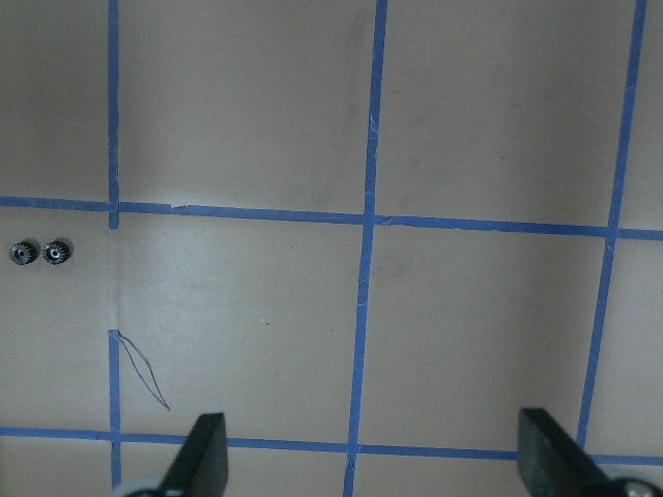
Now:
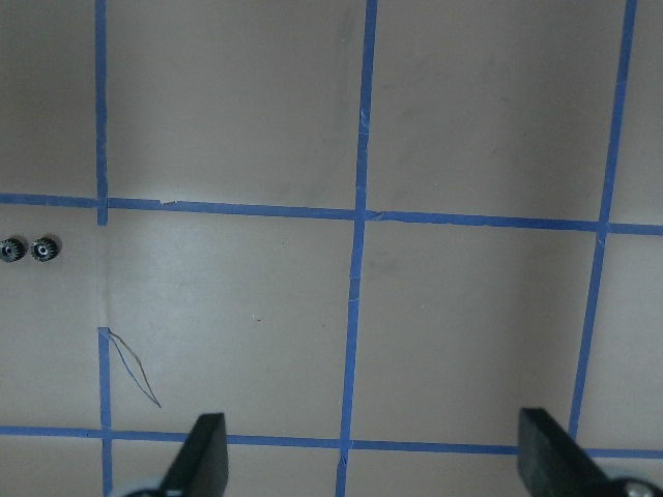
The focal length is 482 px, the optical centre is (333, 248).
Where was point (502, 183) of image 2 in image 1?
[511, 188]
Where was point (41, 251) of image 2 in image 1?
[54, 254]
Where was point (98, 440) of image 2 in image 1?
[107, 442]
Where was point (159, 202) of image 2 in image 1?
[169, 206]
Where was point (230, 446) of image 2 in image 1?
[237, 449]
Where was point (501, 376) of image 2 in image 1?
[510, 381]
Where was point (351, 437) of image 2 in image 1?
[359, 441]
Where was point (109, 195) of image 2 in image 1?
[120, 199]
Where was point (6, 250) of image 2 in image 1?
[19, 253]
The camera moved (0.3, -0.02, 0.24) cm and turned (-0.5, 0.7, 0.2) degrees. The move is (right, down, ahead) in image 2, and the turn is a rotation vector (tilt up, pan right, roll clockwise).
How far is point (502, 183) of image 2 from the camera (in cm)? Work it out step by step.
Same point in image 1: (511, 188)
Lens distortion: small
Corrected for the turn = (511, 188) rotated by (0.5, -0.7, -0.2) degrees = (504, 183)
Shift in x = 504 - 502 = 2 px, too small to triangulate
Depth by eye ~ 46.2 cm
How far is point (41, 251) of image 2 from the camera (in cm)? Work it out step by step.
Same point in image 1: (54, 254)
Lens distortion: small
Corrected for the turn = (54, 254) rotated by (0.5, -0.7, -0.2) degrees = (46, 251)
Shift in x = 46 - 41 = 5 px, too small to triangulate
Depth by eye ~ 45.6 cm
